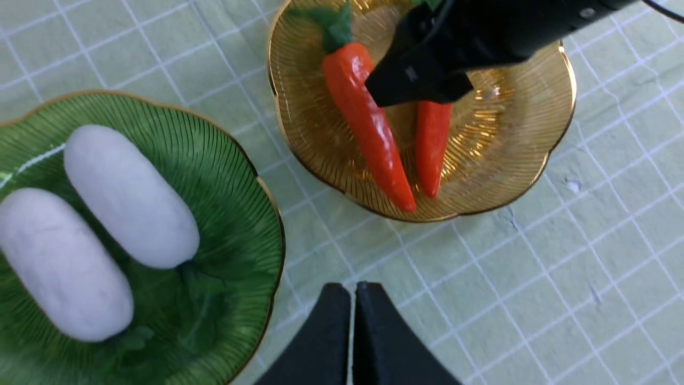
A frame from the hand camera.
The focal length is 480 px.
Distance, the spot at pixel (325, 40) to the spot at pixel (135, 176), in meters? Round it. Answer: 0.18 m.
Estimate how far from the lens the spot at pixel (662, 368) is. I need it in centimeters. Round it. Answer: 41 cm.
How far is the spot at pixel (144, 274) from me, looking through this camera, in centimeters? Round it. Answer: 37 cm.
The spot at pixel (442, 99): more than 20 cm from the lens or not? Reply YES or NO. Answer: YES.
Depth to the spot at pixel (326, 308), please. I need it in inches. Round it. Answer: 4 in.
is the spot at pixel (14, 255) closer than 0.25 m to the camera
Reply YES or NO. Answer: NO.
